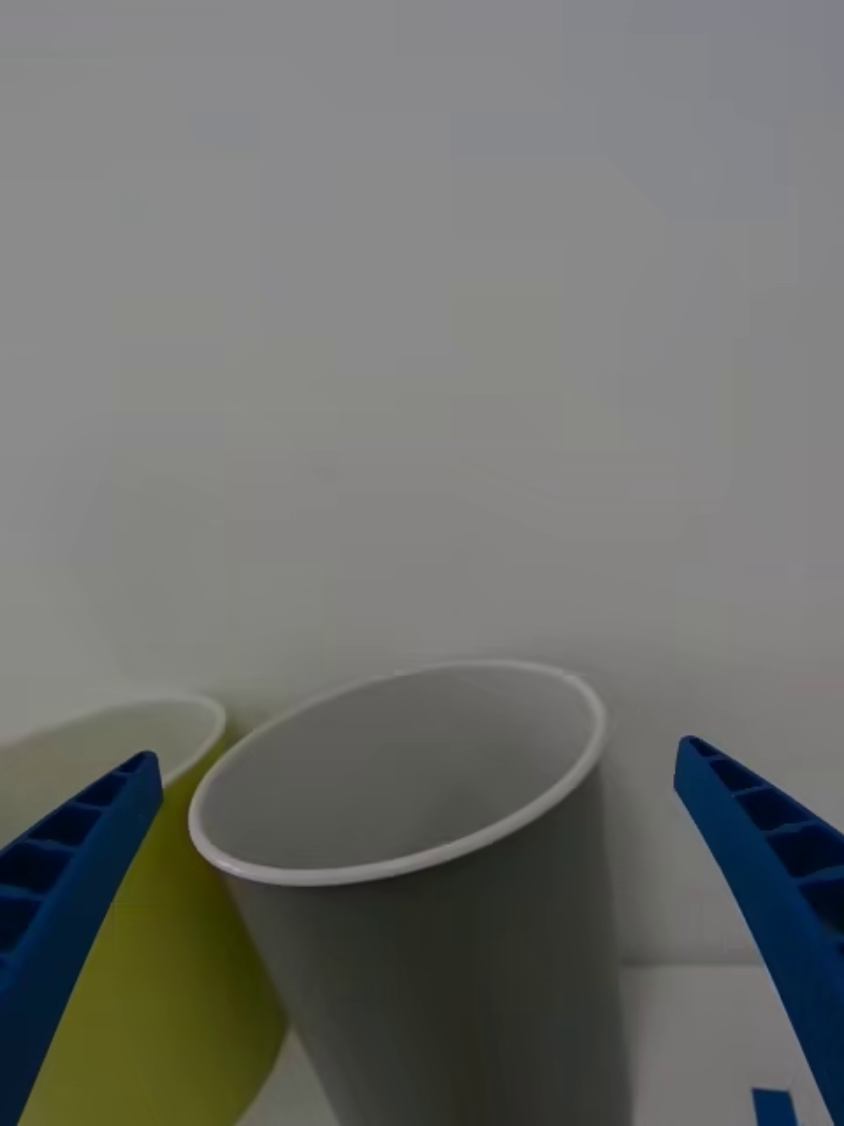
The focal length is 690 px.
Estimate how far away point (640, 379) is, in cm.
36.6
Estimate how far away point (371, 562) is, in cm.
43.0
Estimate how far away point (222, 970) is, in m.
0.41
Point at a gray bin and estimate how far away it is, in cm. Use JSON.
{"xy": [431, 898], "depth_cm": 25.4}
